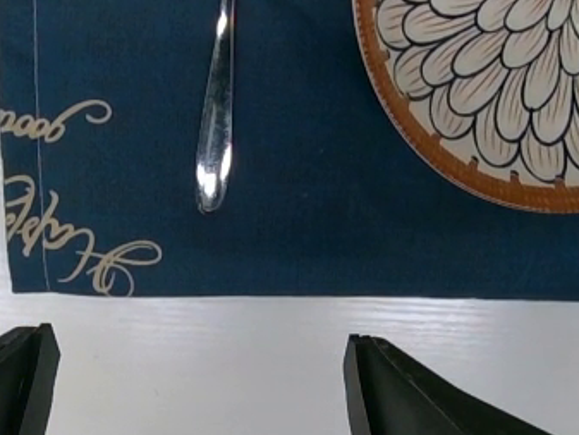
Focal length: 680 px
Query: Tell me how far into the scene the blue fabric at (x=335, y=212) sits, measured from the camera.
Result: 325 mm.
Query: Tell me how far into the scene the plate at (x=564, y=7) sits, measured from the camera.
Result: 289 mm.
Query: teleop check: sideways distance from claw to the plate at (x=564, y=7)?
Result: 152 mm right.
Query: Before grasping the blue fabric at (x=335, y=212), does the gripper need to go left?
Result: Nope.
